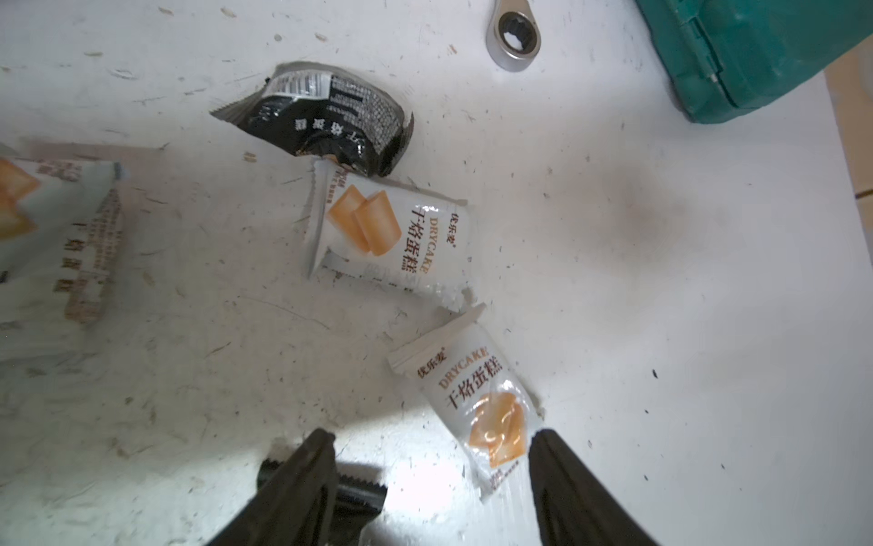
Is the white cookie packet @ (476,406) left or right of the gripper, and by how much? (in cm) 1.9 right
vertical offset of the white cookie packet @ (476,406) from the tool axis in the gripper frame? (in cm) 2.7 down
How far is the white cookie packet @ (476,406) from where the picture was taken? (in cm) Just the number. 14.0
